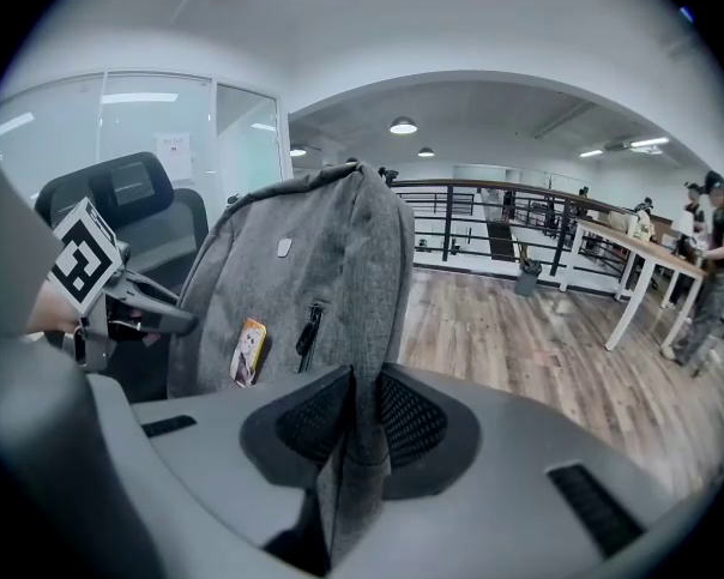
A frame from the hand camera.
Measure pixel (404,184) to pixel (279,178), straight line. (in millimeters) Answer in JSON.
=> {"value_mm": 1738}
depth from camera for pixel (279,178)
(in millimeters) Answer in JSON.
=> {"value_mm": 2172}
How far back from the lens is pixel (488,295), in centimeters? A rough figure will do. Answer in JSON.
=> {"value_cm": 145}
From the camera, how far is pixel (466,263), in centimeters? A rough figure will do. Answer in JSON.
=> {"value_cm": 194}
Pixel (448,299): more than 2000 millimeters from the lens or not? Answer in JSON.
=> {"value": false}
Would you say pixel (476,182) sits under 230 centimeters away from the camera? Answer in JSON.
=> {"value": true}
